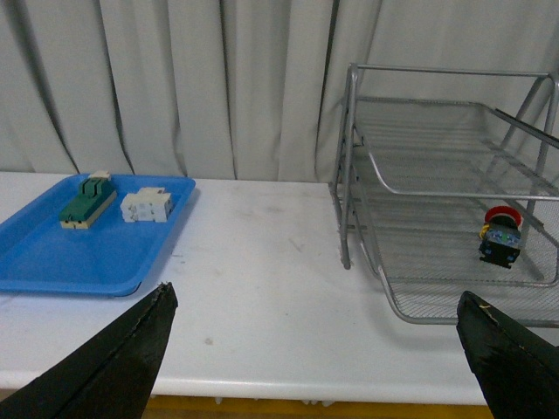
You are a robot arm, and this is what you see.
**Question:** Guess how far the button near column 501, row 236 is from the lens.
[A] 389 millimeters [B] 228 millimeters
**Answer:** [A] 389 millimeters

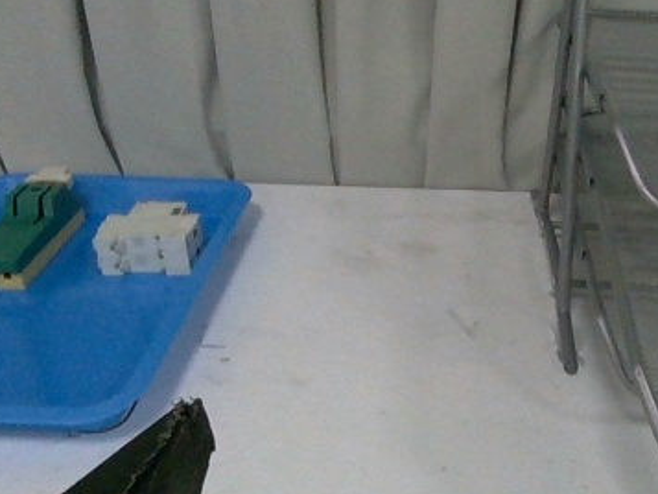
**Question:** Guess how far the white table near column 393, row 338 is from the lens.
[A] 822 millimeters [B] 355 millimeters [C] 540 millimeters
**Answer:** [C] 540 millimeters

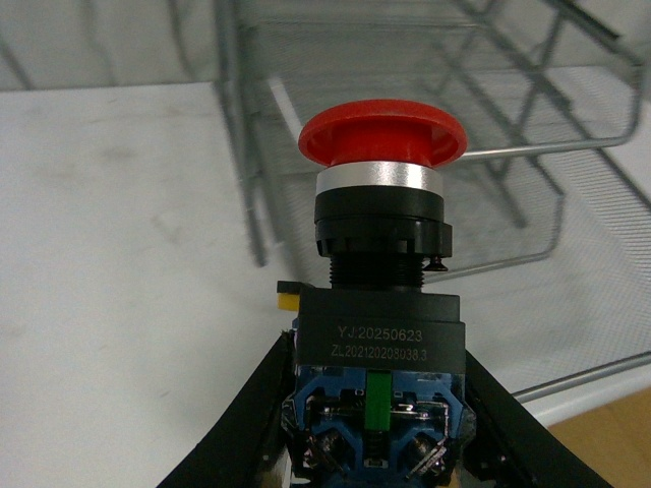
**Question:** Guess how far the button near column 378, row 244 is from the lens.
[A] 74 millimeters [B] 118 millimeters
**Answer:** [A] 74 millimeters

